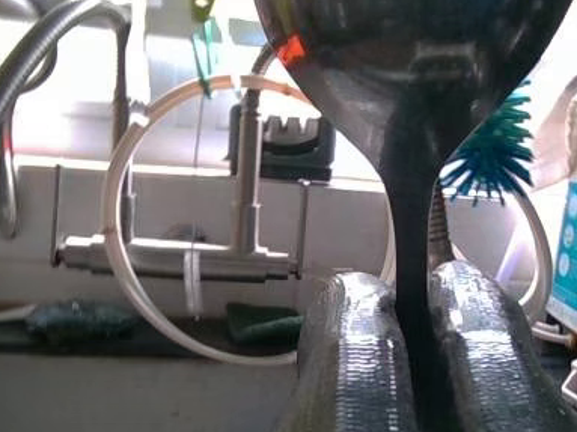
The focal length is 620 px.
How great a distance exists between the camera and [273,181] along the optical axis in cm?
51.7

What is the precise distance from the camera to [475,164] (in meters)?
0.365

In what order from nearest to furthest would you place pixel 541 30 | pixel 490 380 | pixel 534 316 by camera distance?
pixel 490 380 < pixel 541 30 < pixel 534 316

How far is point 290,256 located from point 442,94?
0.408 m

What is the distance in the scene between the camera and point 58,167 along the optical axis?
49.8 cm

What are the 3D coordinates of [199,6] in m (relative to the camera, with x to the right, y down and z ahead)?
(-0.061, -0.147, 0.450)

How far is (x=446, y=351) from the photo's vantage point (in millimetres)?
71

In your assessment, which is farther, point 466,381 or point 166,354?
point 166,354

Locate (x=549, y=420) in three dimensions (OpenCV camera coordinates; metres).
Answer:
(0.027, 0.021, 0.058)

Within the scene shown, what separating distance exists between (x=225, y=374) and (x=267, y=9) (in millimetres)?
415

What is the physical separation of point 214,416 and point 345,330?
0.444 meters

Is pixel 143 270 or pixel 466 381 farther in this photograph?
pixel 143 270

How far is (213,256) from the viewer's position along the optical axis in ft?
1.581

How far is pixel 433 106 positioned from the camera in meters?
0.097

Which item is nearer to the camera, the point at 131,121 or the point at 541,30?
the point at 541,30

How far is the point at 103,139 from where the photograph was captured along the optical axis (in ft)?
1.656

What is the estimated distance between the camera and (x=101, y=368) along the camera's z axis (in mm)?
478

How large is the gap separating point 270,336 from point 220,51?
220 millimetres

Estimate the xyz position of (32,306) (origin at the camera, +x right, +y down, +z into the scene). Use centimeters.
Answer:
(-20.4, 7.4, 50.7)

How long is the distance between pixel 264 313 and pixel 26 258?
0.194 m

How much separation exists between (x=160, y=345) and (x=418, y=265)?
41.2cm

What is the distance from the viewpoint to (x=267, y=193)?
1.665 ft

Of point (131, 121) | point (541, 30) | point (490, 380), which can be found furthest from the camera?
point (131, 121)
